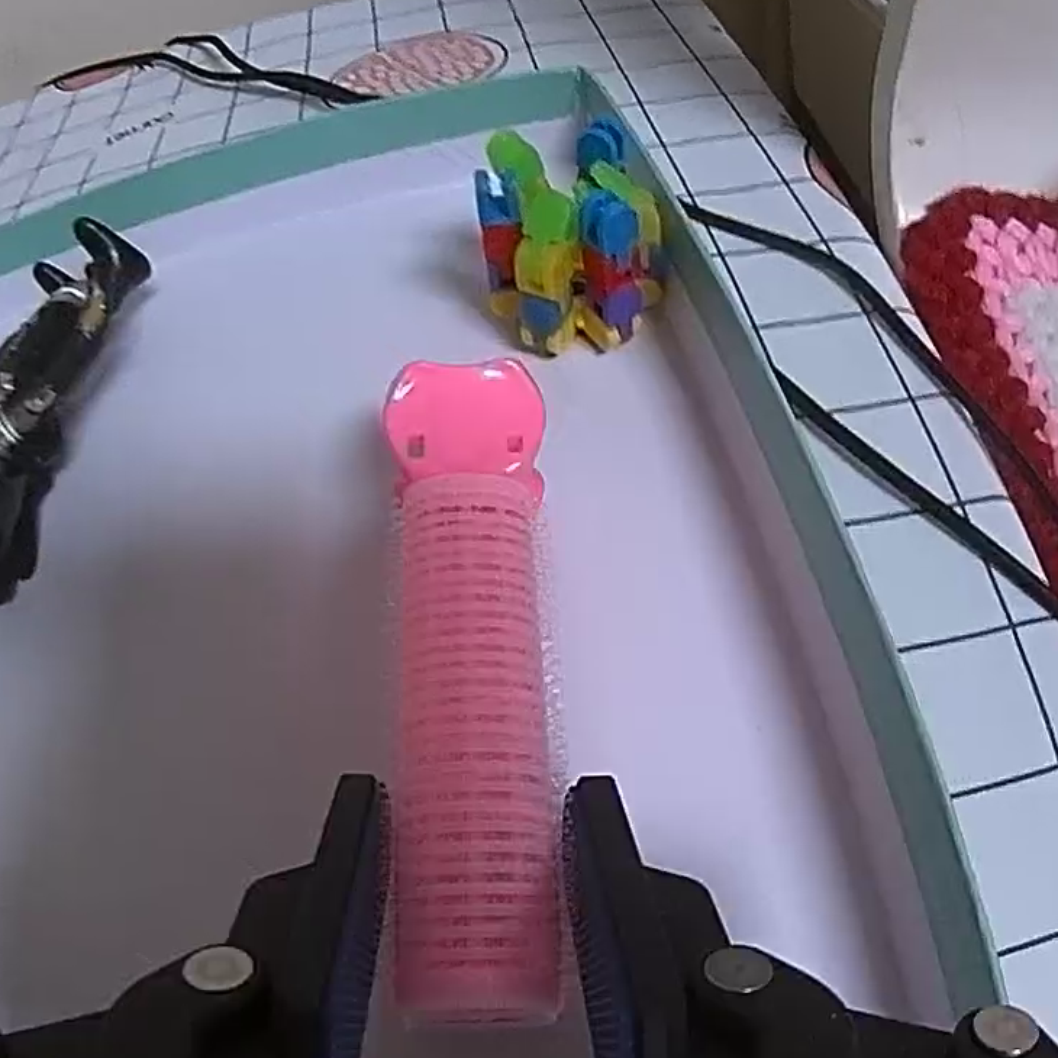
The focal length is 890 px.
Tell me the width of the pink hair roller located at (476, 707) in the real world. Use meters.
For the pink hair roller located at (476, 707), the width is 0.022 meters.
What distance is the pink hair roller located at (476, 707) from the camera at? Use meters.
From where the picture was taken, the pink hair roller located at (476, 707) is about 0.120 meters away.
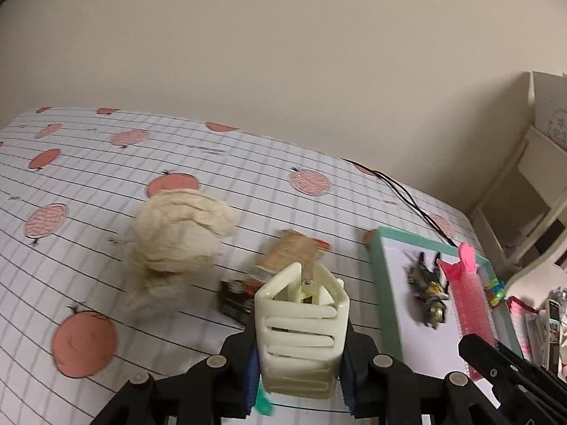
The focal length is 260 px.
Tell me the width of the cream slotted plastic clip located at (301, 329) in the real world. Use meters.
For the cream slotted plastic clip located at (301, 329), the width is 0.032 meters.
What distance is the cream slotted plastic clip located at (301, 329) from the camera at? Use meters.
From where the picture was taken, the cream slotted plastic clip located at (301, 329) is about 0.084 meters away.
